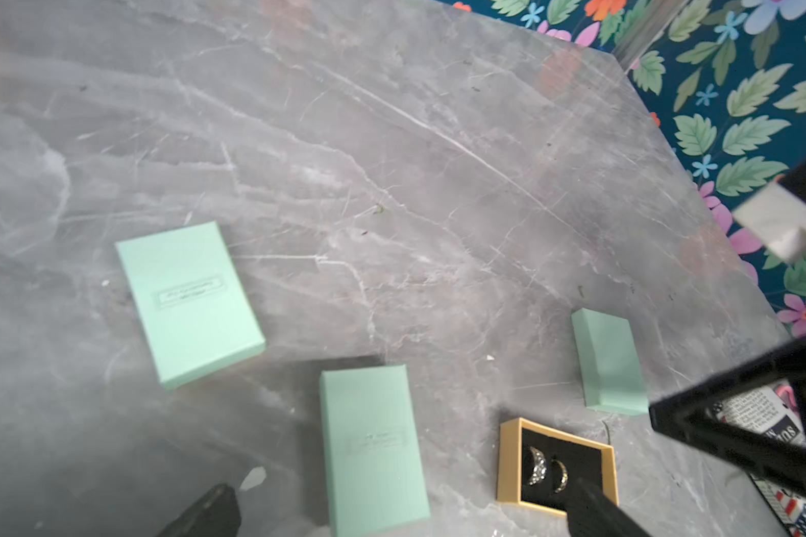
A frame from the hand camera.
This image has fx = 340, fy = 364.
Q1. What is the remaining forward travel for the fingers to reach the mint-green box at pixel 371,452 (inches)? Number only.
A1. 2.7

Q2. Is the robot's tool lined up with the mint-green box at pixel 371,452, allowing 1.5 inches of error? True or false?
A2. false

